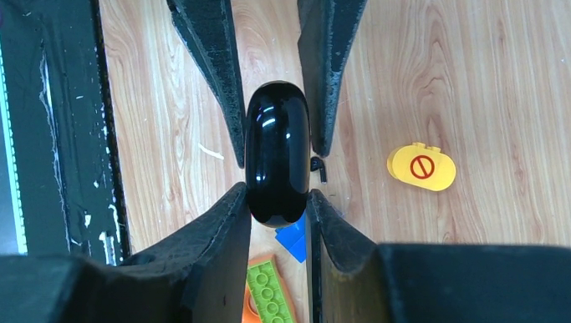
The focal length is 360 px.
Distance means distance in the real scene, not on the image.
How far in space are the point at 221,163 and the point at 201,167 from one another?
25 mm

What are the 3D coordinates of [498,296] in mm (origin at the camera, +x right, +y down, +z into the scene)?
(19, 12, 31)

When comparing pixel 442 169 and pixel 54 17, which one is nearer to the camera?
pixel 442 169

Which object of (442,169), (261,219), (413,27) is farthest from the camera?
(413,27)

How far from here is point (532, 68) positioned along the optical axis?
0.371m

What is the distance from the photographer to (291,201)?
122 mm

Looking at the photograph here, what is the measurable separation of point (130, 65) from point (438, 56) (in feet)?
1.146

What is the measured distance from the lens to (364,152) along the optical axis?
1.291 ft

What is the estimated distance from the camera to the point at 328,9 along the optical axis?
117 millimetres

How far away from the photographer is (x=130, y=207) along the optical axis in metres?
0.424

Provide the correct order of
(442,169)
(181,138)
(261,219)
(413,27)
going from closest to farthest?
1. (261,219)
2. (442,169)
3. (413,27)
4. (181,138)

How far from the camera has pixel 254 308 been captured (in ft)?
1.325

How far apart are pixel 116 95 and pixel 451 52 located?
1.253 feet

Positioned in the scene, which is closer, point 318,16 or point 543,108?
point 318,16

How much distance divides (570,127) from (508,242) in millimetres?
139

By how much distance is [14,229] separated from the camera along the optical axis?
43.9 centimetres

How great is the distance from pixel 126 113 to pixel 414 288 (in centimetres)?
44.0

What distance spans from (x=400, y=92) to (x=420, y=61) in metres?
0.040

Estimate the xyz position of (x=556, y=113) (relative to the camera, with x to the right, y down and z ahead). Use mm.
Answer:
(288, -52, 370)

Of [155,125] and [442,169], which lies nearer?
[442,169]

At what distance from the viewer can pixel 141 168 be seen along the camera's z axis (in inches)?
16.58

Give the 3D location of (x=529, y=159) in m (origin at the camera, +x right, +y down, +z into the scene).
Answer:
(0.261, -0.002, 0.375)

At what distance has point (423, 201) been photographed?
15.32 inches
